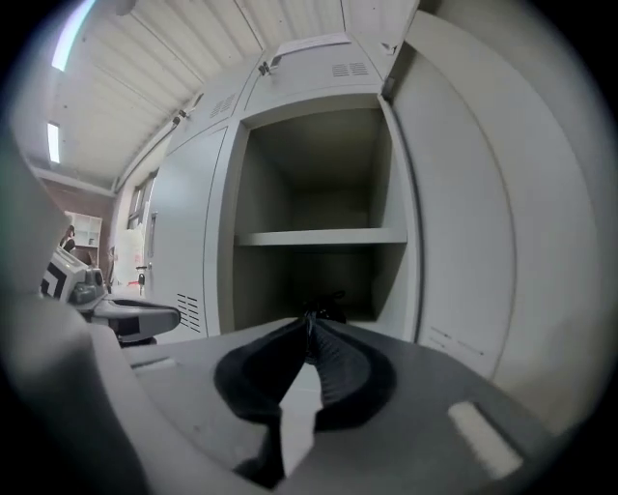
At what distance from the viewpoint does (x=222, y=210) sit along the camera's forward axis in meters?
0.196

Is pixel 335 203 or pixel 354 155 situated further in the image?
pixel 335 203

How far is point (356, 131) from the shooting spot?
24.8 cm

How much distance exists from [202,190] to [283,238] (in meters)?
0.166

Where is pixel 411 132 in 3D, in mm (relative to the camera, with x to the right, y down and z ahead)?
(121, -134, 124)

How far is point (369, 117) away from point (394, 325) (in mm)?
381

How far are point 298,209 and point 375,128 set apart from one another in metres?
0.393

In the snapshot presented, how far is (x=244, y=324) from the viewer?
24.2cm

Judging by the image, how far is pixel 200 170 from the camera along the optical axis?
0.712ft

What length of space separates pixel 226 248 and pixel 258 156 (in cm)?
22.4

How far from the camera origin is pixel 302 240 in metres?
0.218

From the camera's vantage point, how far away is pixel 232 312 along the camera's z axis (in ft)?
0.664

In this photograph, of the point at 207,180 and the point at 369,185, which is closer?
the point at 207,180

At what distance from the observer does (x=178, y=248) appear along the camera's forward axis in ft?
0.701

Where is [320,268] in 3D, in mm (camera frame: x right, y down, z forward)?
(41, 81, 553)

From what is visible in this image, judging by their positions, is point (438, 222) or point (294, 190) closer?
point (438, 222)

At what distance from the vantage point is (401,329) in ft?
0.612

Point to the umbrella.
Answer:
(330,301)
